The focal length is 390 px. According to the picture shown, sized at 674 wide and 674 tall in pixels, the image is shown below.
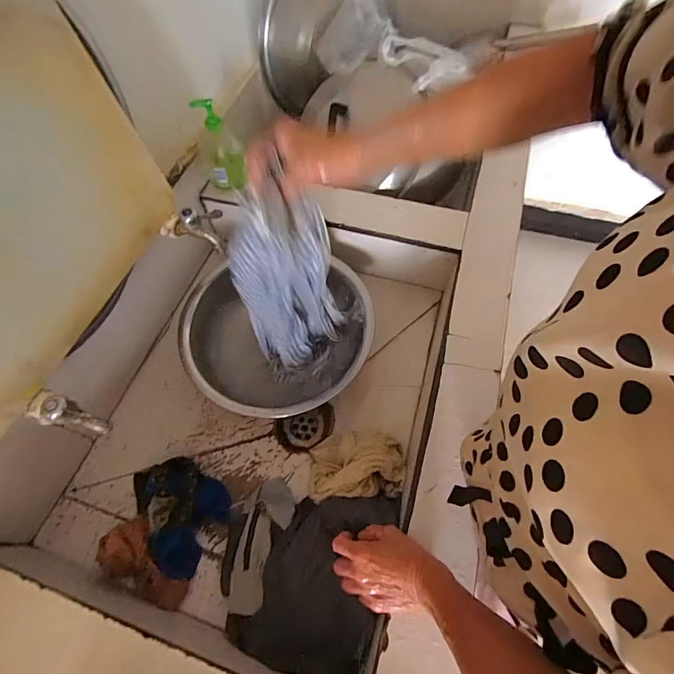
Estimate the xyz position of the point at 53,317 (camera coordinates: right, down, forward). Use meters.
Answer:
(-0.424, -0.030, 0.584)

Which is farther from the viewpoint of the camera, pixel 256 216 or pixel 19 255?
pixel 19 255

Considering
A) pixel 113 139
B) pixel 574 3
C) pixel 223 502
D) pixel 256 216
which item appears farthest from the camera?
pixel 574 3

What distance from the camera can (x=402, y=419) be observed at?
0.71 meters

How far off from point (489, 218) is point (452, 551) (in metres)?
0.58

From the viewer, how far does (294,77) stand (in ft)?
3.34

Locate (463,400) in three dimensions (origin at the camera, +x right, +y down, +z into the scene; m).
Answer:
(0.192, 0.097, 0.592)

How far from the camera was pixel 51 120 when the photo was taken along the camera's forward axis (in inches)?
18.79

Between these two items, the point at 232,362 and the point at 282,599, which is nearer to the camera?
the point at 282,599

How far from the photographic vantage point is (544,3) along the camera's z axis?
1.07 m

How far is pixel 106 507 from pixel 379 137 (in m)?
0.70

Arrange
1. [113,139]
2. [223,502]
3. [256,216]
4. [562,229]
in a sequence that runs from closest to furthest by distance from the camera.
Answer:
[256,216]
[113,139]
[223,502]
[562,229]

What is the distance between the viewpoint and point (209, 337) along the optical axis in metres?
0.77

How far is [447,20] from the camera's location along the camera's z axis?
3.772 ft

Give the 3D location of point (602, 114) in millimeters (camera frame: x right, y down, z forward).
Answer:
(213, -178, 313)

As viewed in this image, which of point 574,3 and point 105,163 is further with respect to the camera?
point 574,3

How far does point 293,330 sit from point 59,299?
35.2 cm

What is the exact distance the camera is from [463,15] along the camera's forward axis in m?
1.12

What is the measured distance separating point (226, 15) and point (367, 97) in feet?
1.13

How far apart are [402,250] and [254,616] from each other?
0.66 m

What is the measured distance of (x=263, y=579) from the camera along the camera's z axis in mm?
565

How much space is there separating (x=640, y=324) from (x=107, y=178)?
640mm

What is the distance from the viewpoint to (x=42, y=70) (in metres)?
0.44
